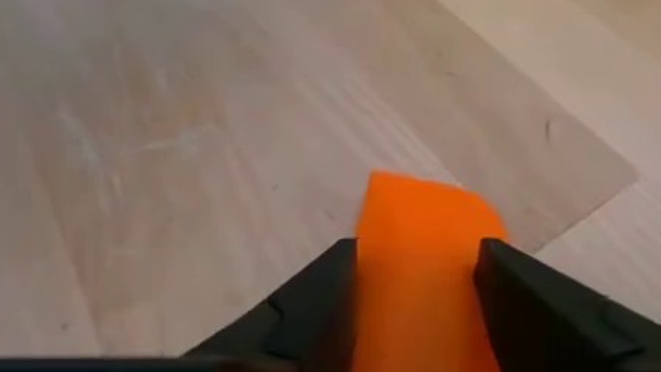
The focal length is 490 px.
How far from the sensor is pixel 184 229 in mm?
113

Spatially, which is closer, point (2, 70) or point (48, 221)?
point (48, 221)

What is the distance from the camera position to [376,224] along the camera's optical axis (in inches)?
4.32

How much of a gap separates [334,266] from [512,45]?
0.327 feet

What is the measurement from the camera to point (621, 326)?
0.06m

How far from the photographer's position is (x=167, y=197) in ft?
0.39

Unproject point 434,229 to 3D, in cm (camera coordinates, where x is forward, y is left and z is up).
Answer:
(10.9, -2.4, -1.0)

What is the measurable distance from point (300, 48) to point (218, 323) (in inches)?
3.28

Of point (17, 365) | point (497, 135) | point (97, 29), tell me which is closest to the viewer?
point (17, 365)

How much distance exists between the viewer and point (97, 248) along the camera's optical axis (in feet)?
0.36

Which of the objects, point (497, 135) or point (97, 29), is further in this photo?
point (97, 29)

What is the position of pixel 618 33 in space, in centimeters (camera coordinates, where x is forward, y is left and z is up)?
(15.0, -9.5, 5.0)

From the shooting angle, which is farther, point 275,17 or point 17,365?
point 275,17

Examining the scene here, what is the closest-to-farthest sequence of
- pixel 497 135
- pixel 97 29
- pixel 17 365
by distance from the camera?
pixel 17 365 < pixel 497 135 < pixel 97 29

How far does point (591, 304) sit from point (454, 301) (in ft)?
0.11

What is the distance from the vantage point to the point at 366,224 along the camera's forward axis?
11.0 cm

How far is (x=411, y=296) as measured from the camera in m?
0.10

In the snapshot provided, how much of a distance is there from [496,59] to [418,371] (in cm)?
9.6

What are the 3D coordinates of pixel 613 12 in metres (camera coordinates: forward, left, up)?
(0.155, -0.097, 0.060)

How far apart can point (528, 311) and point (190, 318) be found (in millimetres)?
66

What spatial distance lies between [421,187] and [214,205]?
0.05 metres

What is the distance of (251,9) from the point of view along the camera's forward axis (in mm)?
154

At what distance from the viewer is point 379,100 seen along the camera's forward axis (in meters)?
0.13
